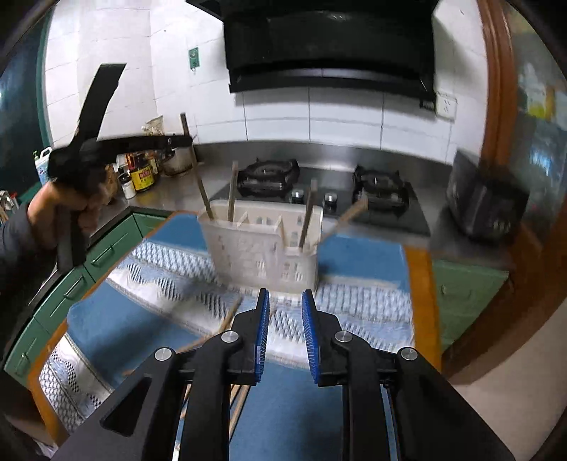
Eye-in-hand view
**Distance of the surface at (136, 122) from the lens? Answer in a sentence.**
The range from the camera to the surface at (136, 122) is 37.2in.

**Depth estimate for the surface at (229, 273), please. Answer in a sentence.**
The distance between the camera and the surface at (229, 273) comes out to 15.3in.

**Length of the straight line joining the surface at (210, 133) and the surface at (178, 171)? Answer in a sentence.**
The distance separating the surface at (210, 133) and the surface at (178, 171) is roughly 10.9in.

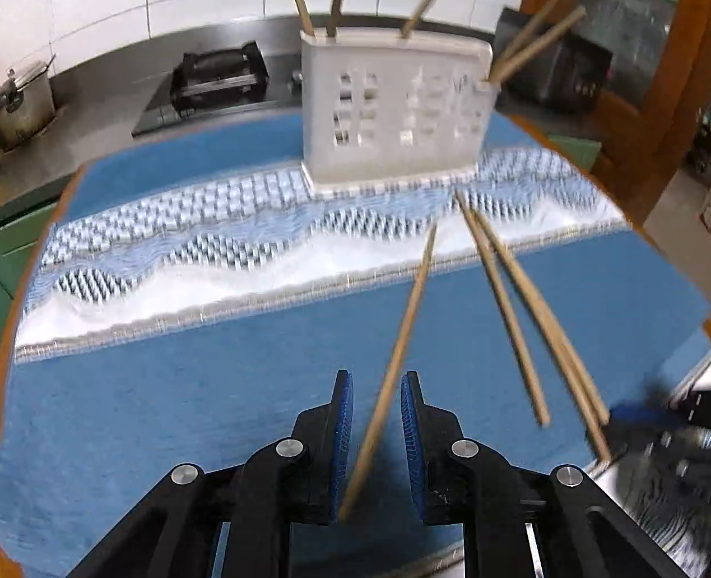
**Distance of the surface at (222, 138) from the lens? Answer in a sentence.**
The range from the camera to the surface at (222, 138) is 15.6in.

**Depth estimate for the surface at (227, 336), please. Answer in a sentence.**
The distance between the camera and the surface at (227, 336) comes out to 8.4in.

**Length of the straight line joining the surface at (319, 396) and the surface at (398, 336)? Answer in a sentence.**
The distance separating the surface at (319, 396) and the surface at (398, 336) is roughly 2.5in.

